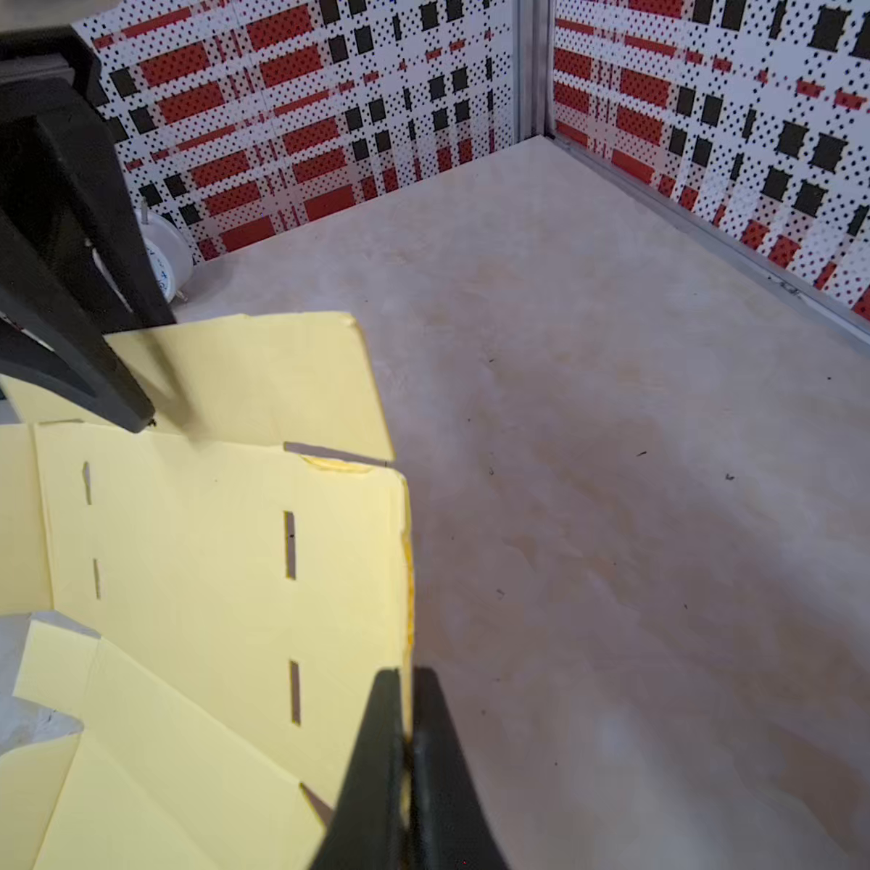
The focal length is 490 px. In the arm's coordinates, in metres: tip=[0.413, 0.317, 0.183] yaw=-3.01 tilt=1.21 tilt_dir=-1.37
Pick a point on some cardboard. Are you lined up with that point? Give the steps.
Cardboard: at (218, 548)
Going straight down, the gripper lands at: (451, 813)
Offset right in the image ≈ -0.062 m
Offset up in the image ≈ 0.054 m
Image right, in the arm's axes = (cos(yaw), sin(yaw)) = (cos(-3.01), sin(-3.01)) = (-0.991, -0.131)
Image up, in the arm's axes = (-sin(yaw), cos(yaw)) = (0.131, -0.991)
Move = offset right × image right + offset up × image up = -0.062 × (-0.991, -0.131) + 0.054 × (0.131, -0.991) = (0.069, -0.045) m
Target = tip + move = (0.413, 0.317) + (0.069, -0.045) = (0.482, 0.272) m
Distance to move = √(0.069² + (-0.045)²) = 0.082 m
Lined up (within 0.02 m)? 0.082 ≥ 0.02, so no
